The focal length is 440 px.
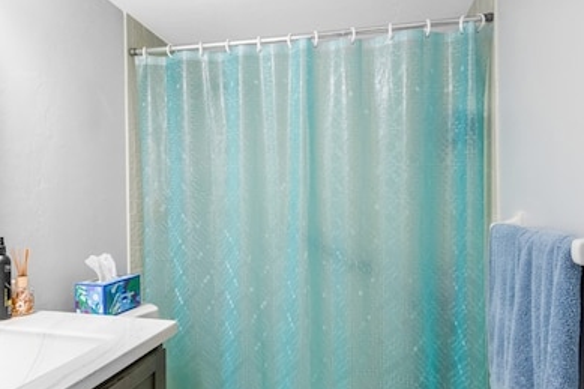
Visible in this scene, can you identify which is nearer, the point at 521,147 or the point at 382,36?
the point at 521,147

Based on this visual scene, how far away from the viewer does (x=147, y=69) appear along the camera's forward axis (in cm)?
201

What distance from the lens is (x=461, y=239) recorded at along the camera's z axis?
68.0 inches

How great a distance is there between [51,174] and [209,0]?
0.98 metres

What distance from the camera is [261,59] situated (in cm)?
189

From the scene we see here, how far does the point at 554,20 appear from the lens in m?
1.16

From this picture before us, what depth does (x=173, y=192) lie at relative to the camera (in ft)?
6.41

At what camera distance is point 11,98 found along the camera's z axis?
1.36 meters

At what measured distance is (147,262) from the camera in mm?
1963

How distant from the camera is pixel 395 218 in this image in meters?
1.75

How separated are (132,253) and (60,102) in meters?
0.74

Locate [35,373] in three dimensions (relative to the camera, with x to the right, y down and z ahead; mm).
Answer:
(-645, 448, 1029)

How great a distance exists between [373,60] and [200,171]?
84cm

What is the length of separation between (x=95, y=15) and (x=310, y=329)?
1.57 meters

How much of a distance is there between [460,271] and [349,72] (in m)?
0.87

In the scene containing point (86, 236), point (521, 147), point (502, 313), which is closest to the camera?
point (502, 313)

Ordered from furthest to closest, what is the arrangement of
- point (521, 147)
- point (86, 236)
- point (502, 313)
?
point (86, 236) → point (521, 147) → point (502, 313)

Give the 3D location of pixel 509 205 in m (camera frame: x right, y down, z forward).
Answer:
(0.72, 0.04, 1.55)

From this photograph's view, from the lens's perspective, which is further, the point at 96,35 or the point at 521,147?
the point at 96,35

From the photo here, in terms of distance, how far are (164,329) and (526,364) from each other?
0.84 meters

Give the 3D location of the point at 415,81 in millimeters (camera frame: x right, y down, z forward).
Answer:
(458, -422, 1759)

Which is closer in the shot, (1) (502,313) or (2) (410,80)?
(1) (502,313)

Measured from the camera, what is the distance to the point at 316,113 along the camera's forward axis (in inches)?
72.5
